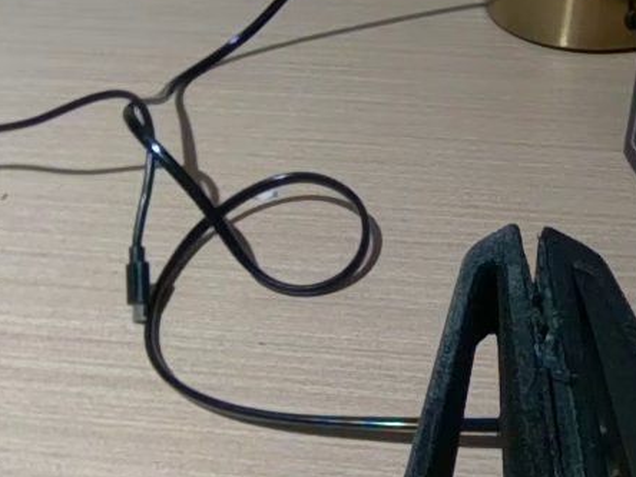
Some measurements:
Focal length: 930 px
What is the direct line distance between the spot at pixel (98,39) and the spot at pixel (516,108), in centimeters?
22.8
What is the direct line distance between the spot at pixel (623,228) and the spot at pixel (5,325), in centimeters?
23.3
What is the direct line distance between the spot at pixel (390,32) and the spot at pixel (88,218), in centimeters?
19.4
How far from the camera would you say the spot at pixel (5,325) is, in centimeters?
34.8
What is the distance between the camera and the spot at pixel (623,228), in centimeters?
35.0
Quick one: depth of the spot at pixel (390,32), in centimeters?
49.4
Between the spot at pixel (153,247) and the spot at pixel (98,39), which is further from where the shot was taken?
spot at pixel (98,39)
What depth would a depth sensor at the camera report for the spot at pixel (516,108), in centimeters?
42.6
